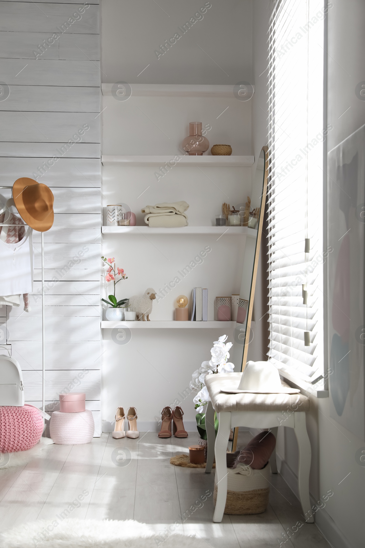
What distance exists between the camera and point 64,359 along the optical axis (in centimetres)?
324

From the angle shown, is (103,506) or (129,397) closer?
(103,506)

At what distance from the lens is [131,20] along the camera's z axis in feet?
11.4

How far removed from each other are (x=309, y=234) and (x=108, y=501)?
5.16 feet

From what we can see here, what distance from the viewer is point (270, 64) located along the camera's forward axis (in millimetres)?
2803

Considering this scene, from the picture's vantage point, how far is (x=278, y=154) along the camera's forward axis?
2.59 m

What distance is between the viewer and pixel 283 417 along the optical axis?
187 centimetres

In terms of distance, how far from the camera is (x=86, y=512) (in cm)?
198

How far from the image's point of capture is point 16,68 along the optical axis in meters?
3.27

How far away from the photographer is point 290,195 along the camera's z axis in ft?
7.54

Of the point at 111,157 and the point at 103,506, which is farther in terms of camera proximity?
the point at 111,157

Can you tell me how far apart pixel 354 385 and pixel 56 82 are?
9.76 feet

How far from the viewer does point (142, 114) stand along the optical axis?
3.48m

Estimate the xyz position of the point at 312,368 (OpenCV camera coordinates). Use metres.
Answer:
(0.57, 0.41, 1.91)

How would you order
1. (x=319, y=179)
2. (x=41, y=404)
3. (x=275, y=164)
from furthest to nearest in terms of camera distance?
(x=41, y=404)
(x=275, y=164)
(x=319, y=179)

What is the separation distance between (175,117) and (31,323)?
76.6 inches

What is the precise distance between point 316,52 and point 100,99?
1.89 m

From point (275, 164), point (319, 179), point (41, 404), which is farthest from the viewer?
point (41, 404)

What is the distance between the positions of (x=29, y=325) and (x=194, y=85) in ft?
7.16

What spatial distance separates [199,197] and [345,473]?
2366mm

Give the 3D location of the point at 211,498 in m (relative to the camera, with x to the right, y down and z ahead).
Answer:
(0.14, 1.09, 2.12)

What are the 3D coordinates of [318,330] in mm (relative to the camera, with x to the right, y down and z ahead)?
(583, 243, 1884)

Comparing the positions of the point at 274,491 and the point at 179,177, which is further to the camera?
the point at 179,177
